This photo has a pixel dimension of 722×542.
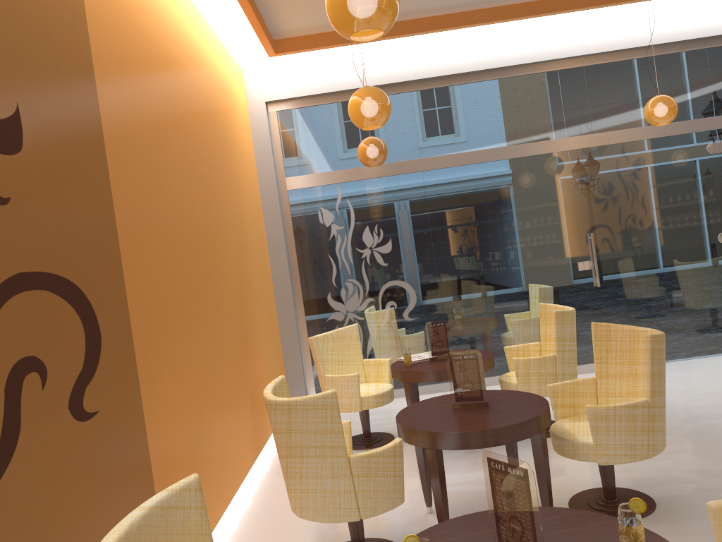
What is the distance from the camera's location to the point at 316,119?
7049mm

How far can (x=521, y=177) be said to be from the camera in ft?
23.0

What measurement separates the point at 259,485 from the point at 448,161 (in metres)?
4.02

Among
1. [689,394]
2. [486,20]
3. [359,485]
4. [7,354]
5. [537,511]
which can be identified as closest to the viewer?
[537,511]

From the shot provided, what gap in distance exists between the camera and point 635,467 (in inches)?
163

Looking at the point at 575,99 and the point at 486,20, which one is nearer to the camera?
the point at 486,20

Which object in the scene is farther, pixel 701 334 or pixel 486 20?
pixel 701 334

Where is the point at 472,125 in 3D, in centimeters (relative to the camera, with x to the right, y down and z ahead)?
(125, -162, 700)

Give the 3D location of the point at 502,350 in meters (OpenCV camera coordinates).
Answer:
(1.59, 0.89, 7.05)

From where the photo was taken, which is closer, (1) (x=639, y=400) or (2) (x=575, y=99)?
(1) (x=639, y=400)

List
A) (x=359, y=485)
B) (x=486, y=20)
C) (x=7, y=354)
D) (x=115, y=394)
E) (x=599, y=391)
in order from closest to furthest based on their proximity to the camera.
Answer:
(x=7, y=354) → (x=115, y=394) → (x=359, y=485) → (x=599, y=391) → (x=486, y=20)

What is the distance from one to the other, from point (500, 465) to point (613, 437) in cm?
182

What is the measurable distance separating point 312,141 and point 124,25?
3.67m

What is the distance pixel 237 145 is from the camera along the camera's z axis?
615 cm

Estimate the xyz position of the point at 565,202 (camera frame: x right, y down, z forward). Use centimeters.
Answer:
(228, -76, 699)

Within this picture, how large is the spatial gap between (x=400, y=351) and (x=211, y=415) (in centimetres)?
331

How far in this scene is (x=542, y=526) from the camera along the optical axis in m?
2.03

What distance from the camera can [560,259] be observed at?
7.01 meters

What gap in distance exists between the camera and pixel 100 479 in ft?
8.23

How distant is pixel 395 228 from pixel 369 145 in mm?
1338

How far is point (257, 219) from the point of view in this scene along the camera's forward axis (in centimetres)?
661

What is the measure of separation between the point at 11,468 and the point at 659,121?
596 cm

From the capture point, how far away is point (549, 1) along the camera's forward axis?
6.43 m
